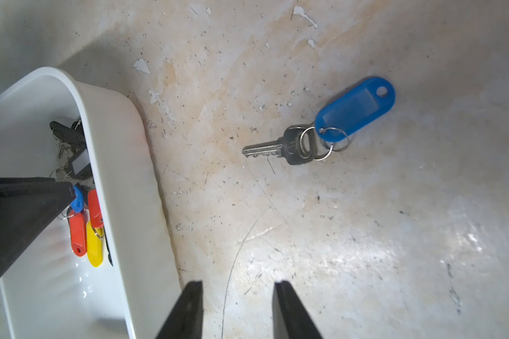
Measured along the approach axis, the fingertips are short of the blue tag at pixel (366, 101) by 8.7 centimetres.
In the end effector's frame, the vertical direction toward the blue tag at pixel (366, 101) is up.
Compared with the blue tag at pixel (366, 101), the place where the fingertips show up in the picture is lower.
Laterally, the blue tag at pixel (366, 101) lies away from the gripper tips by 8.1 centimetres right.
